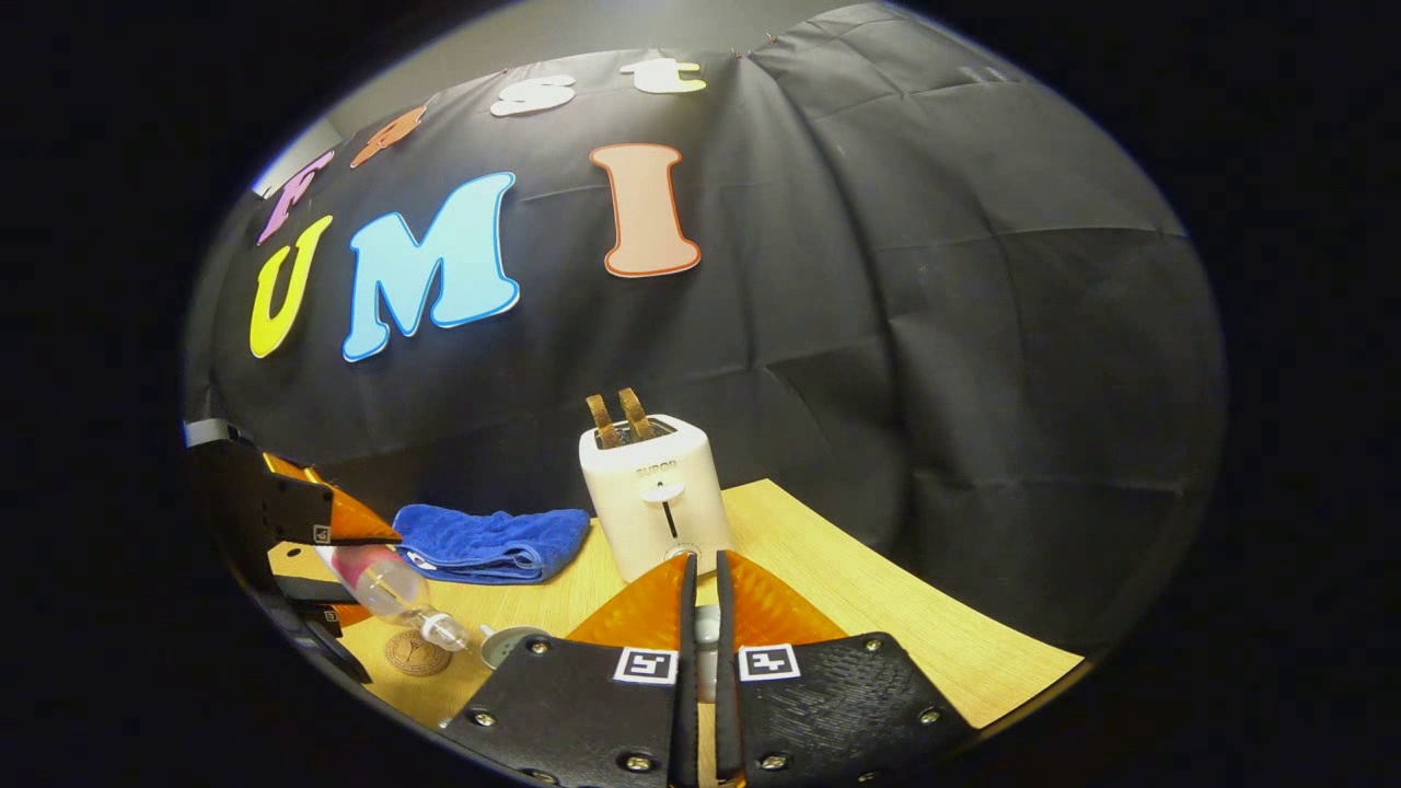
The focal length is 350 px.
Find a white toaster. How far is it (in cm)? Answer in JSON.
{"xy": [649, 477], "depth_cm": 28.7}
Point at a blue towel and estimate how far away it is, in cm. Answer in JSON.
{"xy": [498, 548], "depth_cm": 34.4}
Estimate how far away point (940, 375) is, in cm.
38.8
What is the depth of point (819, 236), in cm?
49.8
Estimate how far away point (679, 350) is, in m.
0.54
